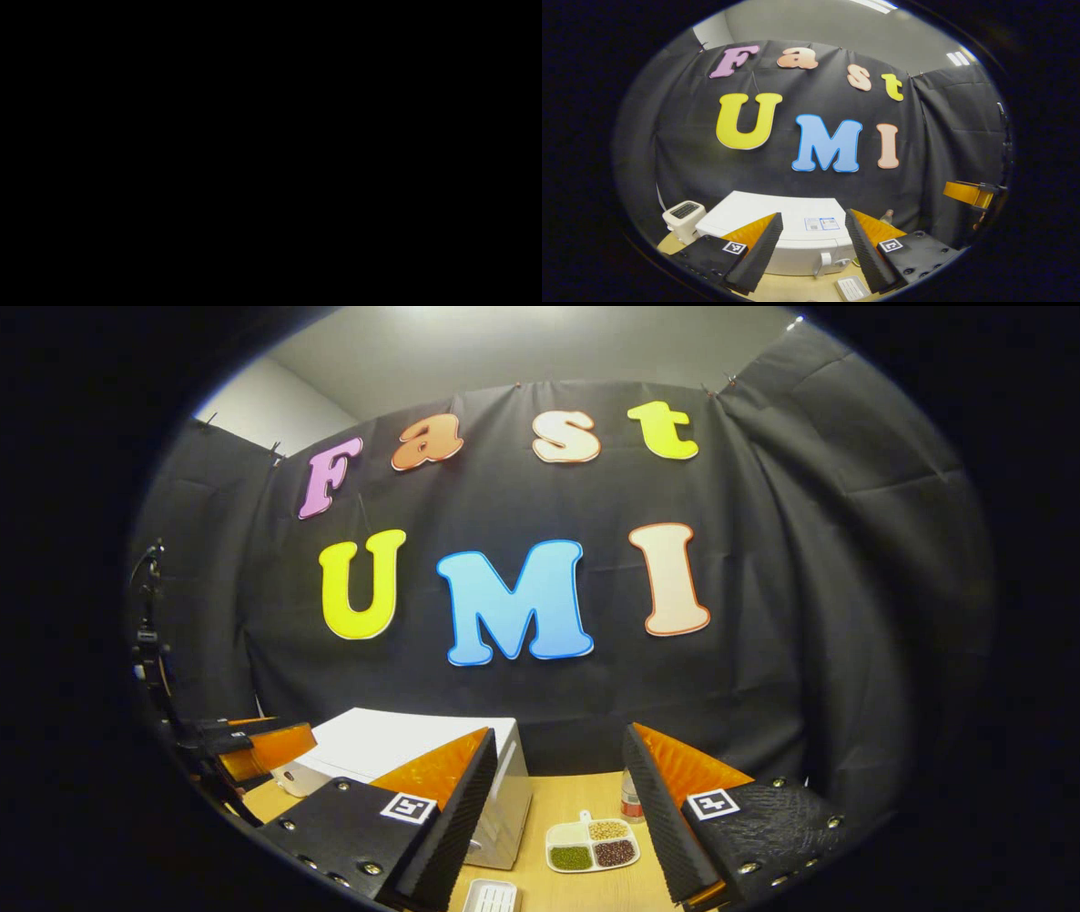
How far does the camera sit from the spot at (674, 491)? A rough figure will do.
Somewhere near 682 mm.
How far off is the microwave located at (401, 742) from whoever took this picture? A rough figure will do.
416 mm.
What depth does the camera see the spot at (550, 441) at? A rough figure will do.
Looks like 700 mm.
